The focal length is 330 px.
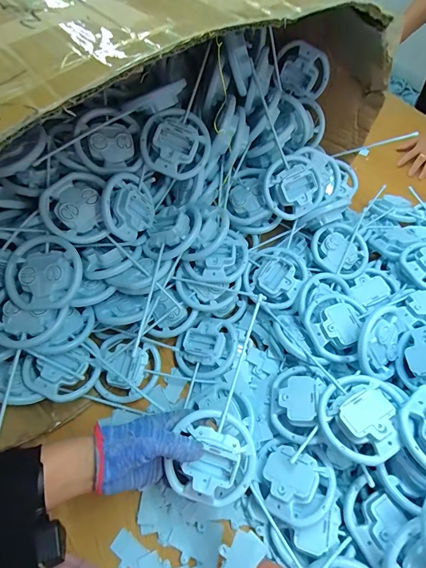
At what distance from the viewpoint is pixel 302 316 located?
20.35 inches

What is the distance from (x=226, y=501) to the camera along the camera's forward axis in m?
0.372

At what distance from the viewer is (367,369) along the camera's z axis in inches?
17.50

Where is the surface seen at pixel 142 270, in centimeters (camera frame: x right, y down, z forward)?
(-10.5, -2.0, 48.9)

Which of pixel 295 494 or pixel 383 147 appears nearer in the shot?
pixel 295 494

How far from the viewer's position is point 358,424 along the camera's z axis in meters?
0.386

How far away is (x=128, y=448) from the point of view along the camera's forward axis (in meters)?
0.337

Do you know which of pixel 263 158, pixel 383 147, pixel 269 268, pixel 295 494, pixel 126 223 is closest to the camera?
pixel 295 494

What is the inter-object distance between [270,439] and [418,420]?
0.188 metres

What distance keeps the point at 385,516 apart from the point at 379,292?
1.069ft

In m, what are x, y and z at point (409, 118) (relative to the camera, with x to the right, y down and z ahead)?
(0.566, -0.477, 0.944)

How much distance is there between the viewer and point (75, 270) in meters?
0.437

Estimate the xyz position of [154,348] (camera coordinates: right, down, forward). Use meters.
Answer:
(-0.094, 0.104, 0.527)

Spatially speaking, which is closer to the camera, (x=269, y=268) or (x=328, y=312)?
(x=328, y=312)

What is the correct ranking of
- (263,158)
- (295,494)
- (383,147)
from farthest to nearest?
1. (383,147)
2. (263,158)
3. (295,494)

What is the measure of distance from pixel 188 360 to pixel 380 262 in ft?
1.343

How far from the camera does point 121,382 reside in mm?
497

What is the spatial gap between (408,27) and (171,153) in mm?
1130

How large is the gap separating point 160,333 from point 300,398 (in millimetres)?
232

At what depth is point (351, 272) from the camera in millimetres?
584

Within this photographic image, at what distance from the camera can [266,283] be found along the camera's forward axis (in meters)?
0.540

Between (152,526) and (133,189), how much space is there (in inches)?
17.96

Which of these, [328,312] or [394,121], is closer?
[328,312]
